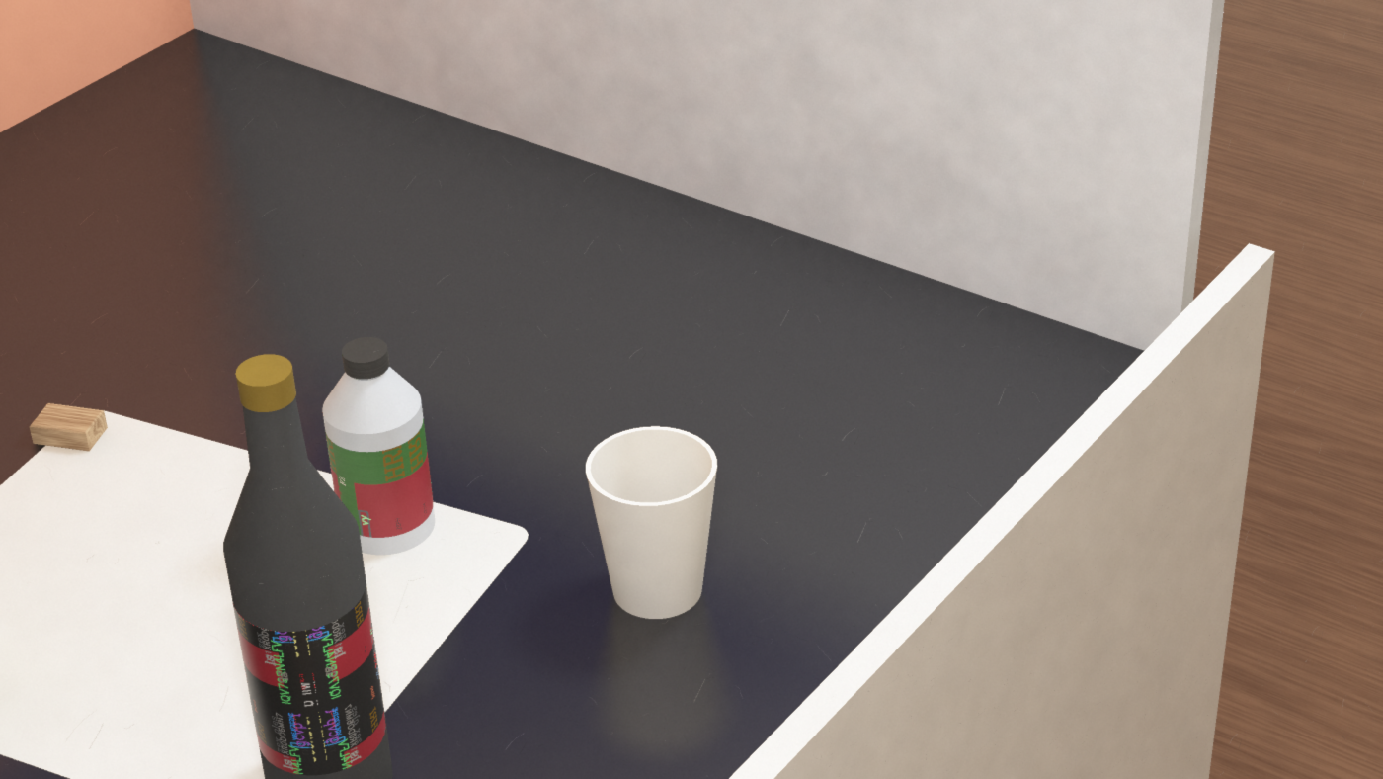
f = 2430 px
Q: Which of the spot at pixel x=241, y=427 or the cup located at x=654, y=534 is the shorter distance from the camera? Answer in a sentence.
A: Of the spot at pixel x=241, y=427 and the cup located at x=654, y=534, the one in front from the camera's view is the cup located at x=654, y=534.
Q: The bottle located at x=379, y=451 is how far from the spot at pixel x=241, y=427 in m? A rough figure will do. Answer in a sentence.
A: As the crow flies, the spot at pixel x=241, y=427 to the bottle located at x=379, y=451 is 0.2 m.
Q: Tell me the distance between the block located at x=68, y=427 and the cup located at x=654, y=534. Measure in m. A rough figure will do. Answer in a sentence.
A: In the real scene, the block located at x=68, y=427 and the cup located at x=654, y=534 are separated by 0.5 m, point to point.
